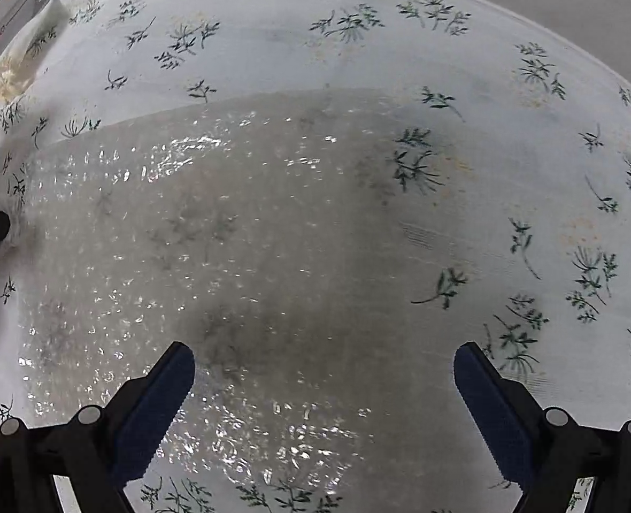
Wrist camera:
1. Point to the tablecloth.
[507, 85]
